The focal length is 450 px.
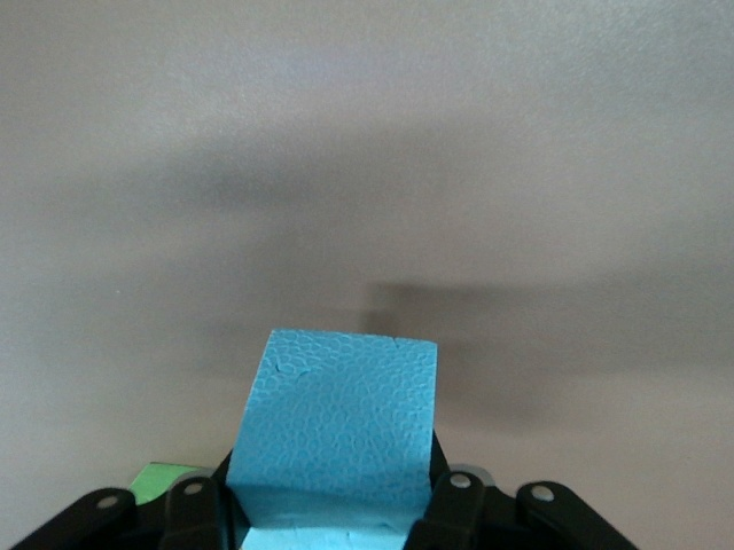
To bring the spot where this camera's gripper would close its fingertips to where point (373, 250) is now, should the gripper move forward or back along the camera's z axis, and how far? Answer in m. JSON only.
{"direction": "forward", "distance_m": 0.031}

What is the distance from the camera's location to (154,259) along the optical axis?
0.219 meters

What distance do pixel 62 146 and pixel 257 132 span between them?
99mm

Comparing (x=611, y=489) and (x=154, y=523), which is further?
(x=611, y=489)

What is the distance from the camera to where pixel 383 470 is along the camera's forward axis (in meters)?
0.117

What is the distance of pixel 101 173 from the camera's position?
20.7 centimetres

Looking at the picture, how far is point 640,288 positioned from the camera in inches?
7.04

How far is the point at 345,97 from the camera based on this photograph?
0.567 ft

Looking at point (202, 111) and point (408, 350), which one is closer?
point (408, 350)

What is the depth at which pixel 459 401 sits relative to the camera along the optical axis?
0.713ft

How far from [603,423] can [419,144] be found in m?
0.154

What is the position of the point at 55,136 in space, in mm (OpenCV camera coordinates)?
(-146, -65, 204)

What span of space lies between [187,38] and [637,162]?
180mm

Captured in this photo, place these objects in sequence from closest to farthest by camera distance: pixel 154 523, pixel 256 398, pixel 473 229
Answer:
1. pixel 154 523
2. pixel 256 398
3. pixel 473 229

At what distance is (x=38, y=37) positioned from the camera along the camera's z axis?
0.188 meters

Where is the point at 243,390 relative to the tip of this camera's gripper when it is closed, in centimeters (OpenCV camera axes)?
(-5.8, 0.2, 7.7)

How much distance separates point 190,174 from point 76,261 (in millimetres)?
88

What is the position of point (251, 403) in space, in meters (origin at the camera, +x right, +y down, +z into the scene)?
(-0.035, 0.038, 0.132)

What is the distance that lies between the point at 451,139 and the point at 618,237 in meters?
0.076

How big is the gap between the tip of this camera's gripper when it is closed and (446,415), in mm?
77

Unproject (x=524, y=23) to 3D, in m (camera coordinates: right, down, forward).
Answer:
(0.054, -0.088, 0.152)

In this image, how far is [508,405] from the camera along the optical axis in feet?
0.698

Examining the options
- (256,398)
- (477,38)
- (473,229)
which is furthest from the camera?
(473,229)

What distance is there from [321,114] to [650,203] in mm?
131

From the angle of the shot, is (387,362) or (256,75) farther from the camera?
(256,75)

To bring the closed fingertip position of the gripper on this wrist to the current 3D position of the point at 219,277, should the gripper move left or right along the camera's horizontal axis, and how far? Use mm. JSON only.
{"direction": "left", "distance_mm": 62}

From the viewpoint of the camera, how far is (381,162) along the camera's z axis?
0.180 m
